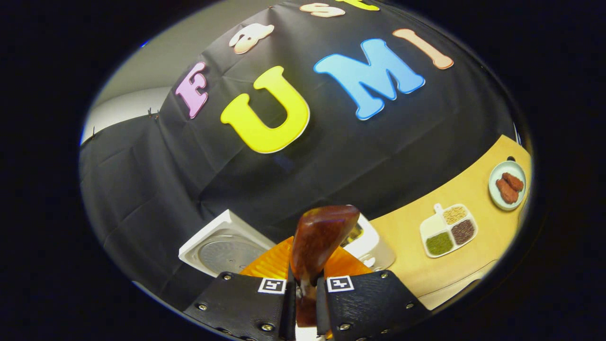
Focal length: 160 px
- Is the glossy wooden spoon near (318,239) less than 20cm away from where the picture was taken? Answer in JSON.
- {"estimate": true}
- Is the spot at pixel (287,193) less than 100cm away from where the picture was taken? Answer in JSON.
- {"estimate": true}
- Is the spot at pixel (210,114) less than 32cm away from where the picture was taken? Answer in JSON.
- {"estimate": false}
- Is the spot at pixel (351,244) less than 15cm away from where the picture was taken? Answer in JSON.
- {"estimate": false}
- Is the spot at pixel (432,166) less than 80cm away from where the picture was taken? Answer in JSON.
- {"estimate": true}
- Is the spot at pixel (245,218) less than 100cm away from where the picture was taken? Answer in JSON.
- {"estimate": true}
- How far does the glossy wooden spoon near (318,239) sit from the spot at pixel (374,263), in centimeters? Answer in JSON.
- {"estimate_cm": 29.1}
